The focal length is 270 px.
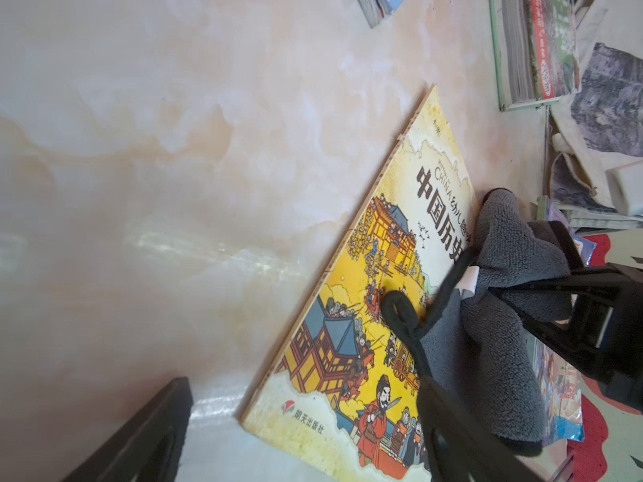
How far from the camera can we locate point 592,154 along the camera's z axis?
0.432 metres

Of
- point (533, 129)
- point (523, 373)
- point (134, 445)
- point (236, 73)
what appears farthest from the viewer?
point (533, 129)

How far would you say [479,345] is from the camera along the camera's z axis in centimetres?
21.1

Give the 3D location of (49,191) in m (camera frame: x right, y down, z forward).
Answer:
(-0.077, -0.013, 0.071)

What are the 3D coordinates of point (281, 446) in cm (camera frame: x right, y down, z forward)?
(-1.8, 8.8, 12.4)

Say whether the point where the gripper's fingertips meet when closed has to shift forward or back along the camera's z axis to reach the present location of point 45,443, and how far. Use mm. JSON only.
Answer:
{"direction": "back", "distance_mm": 25}

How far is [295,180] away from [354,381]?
0.357 feet

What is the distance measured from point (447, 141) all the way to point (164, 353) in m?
0.237

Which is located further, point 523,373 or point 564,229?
point 564,229

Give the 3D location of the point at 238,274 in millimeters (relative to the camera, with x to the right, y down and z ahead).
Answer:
(-34, 13, 108)

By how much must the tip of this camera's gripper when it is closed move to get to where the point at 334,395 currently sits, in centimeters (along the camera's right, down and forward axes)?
(1.3, 2.7, 4.8)

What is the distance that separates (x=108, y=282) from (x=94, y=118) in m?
0.048

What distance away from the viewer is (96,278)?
0.257 feet

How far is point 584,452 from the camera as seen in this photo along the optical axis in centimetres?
56.8

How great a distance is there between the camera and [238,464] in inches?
4.32

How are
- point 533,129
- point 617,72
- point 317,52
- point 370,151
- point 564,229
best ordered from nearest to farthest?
point 317,52
point 370,151
point 564,229
point 533,129
point 617,72

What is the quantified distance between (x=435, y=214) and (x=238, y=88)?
0.540 ft

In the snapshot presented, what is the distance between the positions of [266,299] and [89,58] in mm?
98

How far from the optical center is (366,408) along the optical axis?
16.0 centimetres

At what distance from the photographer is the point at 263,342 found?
0.382 feet

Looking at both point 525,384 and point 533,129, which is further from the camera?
point 533,129

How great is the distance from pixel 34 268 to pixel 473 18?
358 millimetres

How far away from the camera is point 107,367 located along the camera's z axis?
0.080 metres

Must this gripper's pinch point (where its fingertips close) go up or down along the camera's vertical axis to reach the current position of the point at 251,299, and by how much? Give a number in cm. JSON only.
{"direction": "up", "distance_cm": 2.6}

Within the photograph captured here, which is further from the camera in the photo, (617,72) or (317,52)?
(617,72)

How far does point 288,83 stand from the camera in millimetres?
124

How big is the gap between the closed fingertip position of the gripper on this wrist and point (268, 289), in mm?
40
